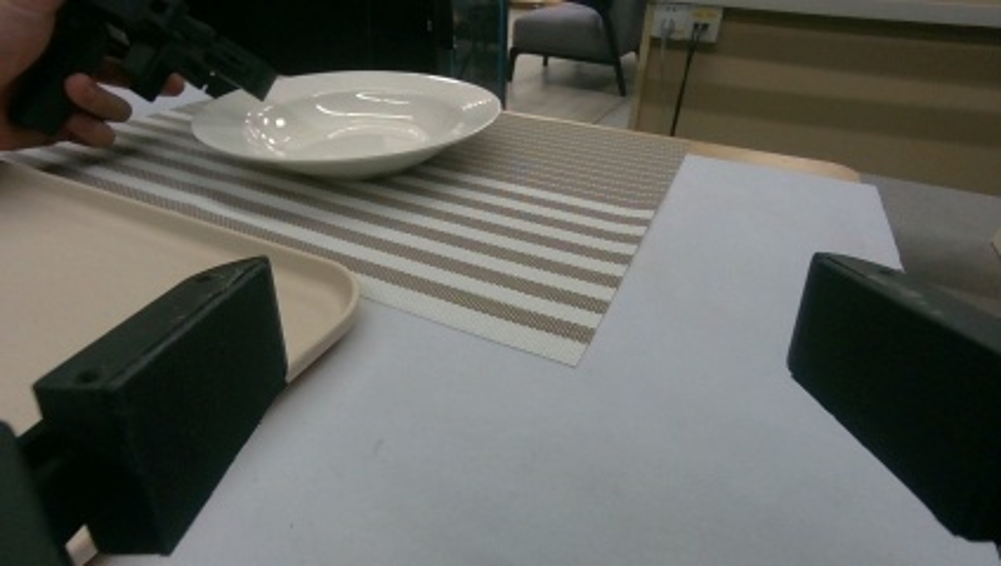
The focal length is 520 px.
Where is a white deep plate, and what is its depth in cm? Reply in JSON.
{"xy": [352, 123], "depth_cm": 42.5}
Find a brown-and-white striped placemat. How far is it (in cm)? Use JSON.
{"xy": [485, 241], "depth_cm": 28.6}
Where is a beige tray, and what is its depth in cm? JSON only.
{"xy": [97, 251], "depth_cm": 26.4}
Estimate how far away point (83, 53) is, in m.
0.33
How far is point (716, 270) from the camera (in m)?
0.27
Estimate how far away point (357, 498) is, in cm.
15.6
